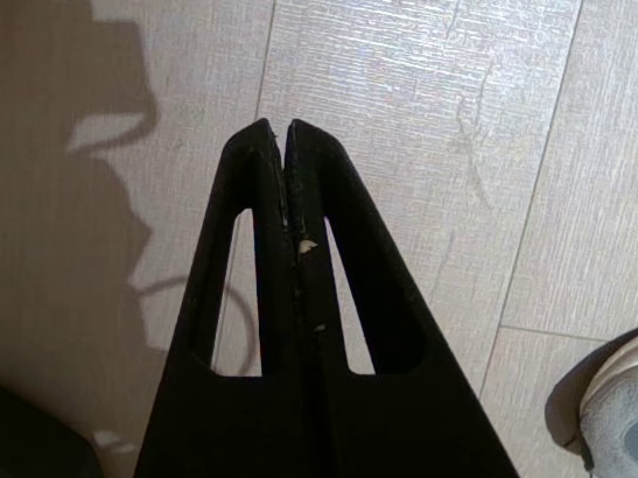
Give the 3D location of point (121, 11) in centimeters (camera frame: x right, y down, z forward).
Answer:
(-13.7, -15.8, 49.9)

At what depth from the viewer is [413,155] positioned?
0.572m

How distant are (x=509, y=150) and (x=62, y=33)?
0.342 m

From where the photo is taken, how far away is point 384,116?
1.829 feet

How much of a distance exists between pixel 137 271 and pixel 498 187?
0.929 feet

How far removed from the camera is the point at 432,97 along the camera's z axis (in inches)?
22.17

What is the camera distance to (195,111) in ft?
1.739

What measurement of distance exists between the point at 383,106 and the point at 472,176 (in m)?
0.090

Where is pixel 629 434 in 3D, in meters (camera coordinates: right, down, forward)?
(0.240, 0.152, 0.640)

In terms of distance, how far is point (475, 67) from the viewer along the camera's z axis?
1.844 ft

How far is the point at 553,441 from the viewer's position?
27.24 inches

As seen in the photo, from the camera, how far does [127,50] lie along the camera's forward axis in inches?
20.10

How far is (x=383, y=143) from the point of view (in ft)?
1.853

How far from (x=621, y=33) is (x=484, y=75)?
10.3 centimetres

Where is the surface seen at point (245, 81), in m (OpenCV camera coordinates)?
(-0.053, -0.113, 0.529)

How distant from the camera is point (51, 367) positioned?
1.924ft

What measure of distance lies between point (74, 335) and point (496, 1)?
0.405 meters

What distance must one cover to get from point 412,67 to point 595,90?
14.2 centimetres
